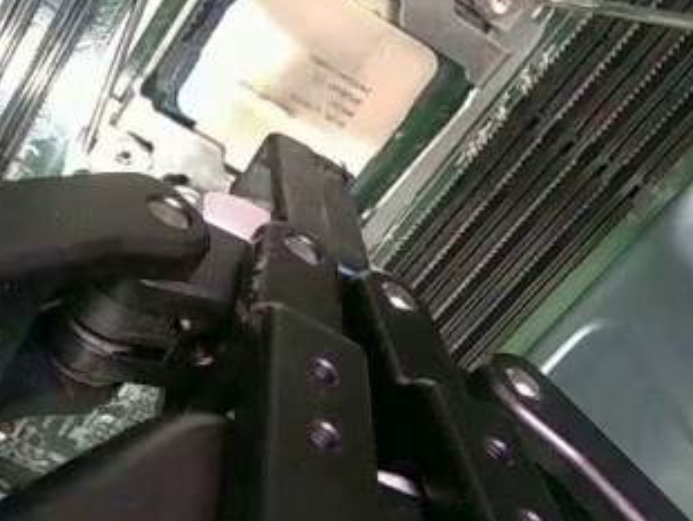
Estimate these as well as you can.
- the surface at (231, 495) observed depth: 0.076 m
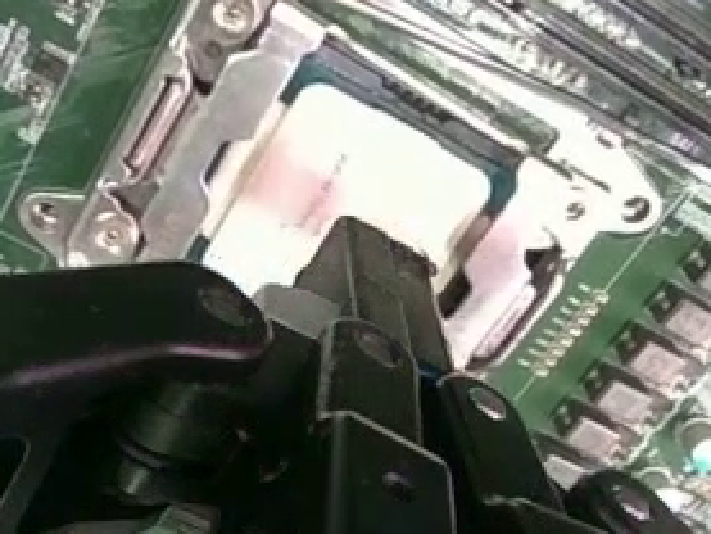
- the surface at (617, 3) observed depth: 0.175 m
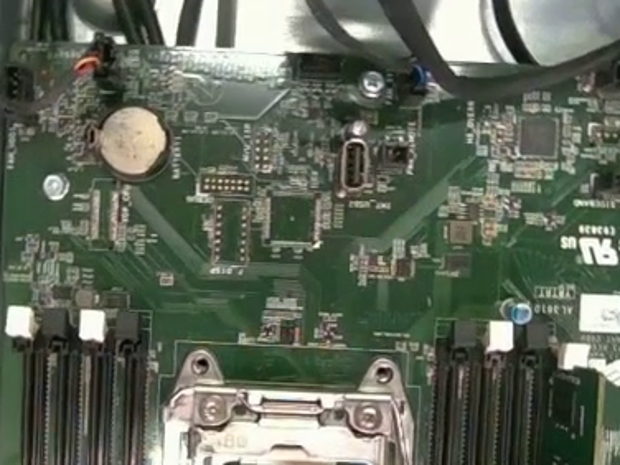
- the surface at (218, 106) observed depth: 0.202 m
